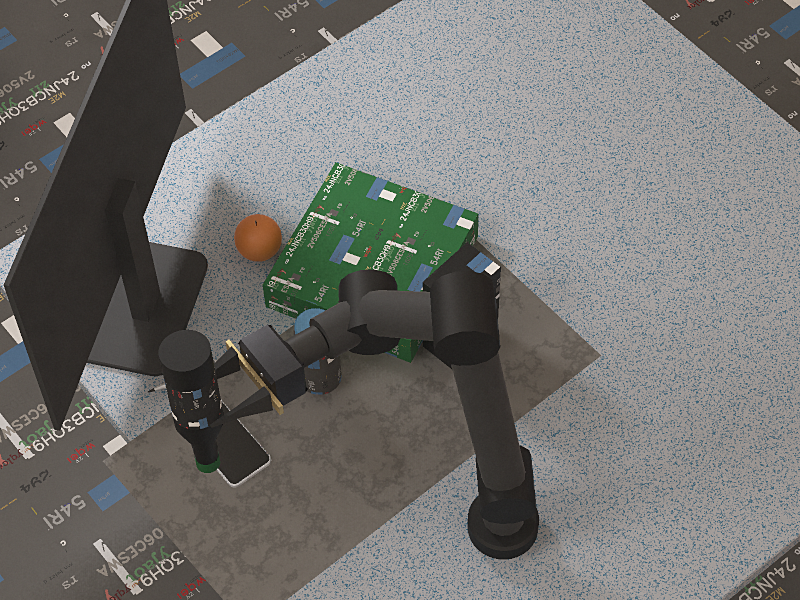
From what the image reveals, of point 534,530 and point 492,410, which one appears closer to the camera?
point 492,410

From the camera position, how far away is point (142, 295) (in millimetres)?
2633

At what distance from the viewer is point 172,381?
2112 mm

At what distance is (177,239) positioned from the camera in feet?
9.13

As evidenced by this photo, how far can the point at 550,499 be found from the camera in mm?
2535

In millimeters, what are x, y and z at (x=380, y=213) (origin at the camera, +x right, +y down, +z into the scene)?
(-29, -128, 2728)

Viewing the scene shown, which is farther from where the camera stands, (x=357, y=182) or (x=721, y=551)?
(x=357, y=182)

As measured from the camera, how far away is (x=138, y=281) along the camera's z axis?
2603 mm

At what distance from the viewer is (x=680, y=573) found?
2472 mm

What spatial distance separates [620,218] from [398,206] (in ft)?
1.12

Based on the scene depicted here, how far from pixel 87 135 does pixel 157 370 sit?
435 millimetres

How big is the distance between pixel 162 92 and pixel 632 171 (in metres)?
0.73

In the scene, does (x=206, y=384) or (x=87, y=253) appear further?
(x=87, y=253)

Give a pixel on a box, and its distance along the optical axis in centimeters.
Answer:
[365, 239], 270.3 centimeters

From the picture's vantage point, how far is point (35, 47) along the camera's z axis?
391.0 centimetres

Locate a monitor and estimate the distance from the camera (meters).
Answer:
(107,223), 2.497 meters

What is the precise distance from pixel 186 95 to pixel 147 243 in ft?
4.18

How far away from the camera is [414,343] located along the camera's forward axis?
8.643ft

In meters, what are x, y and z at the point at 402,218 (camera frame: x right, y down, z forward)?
(0.004, -0.120, 2.723)
